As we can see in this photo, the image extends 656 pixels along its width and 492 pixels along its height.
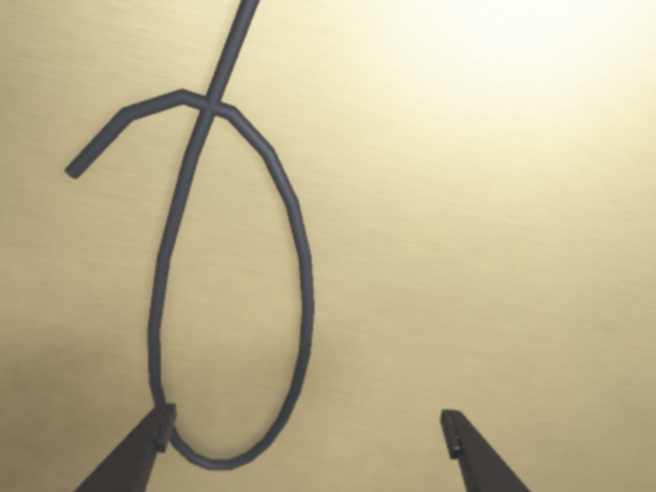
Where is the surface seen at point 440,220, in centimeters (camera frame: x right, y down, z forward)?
(4.6, -1.1, 21.1)

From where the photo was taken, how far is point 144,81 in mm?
183

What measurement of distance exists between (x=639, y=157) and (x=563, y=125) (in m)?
0.034

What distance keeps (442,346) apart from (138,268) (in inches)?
5.70

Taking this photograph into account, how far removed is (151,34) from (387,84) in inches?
3.36

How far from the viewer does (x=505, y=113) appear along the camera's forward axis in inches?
7.49

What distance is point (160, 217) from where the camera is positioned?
8.21 inches

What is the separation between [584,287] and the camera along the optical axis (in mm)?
227

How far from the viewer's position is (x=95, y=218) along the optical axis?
0.684 ft

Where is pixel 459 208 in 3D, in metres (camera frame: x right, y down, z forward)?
(0.053, -0.015, 0.208)

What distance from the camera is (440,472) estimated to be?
283 mm

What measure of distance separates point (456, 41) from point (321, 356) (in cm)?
14.9

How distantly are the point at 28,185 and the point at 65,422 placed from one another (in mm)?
135

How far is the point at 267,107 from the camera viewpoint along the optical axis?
18.8 cm

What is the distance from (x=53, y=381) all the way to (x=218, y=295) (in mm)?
103

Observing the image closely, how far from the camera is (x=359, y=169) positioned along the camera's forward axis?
200mm

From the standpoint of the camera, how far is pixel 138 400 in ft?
0.842

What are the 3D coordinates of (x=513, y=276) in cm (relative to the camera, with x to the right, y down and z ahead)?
(8.1, 1.3, 22.4)
